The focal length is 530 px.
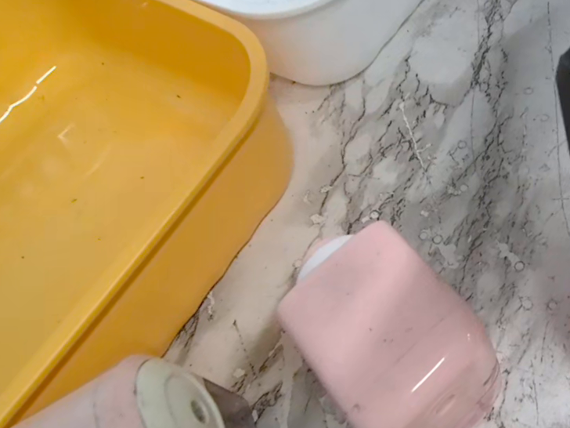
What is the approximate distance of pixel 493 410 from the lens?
0.703ft

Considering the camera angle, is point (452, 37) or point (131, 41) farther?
point (131, 41)

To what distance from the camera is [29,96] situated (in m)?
0.44

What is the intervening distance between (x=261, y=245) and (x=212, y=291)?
33 mm

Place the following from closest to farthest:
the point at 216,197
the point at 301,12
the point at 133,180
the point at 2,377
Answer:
the point at 216,197, the point at 301,12, the point at 2,377, the point at 133,180

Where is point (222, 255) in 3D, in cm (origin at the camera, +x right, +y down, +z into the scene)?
(-2.6, 2.0, 29.1)

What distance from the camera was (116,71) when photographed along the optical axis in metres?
0.42

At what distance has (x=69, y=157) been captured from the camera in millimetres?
394

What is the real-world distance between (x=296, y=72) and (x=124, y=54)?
0.13 metres

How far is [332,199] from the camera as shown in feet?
1.01

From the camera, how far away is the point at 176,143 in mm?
368

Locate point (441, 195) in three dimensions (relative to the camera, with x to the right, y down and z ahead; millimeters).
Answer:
(84, -10, 279)

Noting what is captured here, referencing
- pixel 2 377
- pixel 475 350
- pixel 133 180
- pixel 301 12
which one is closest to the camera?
pixel 475 350

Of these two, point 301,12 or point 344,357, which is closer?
point 344,357

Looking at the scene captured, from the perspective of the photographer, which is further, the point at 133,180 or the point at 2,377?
the point at 133,180

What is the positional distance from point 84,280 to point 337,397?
205mm

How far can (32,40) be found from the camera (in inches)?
17.06

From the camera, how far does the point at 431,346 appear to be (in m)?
0.16

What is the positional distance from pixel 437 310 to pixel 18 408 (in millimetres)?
154

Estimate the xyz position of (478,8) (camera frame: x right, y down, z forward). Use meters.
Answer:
(0.125, -0.129, 0.334)

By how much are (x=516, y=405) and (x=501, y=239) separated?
0.08 metres

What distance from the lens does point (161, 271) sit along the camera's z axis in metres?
0.26

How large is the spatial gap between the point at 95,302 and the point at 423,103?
191mm
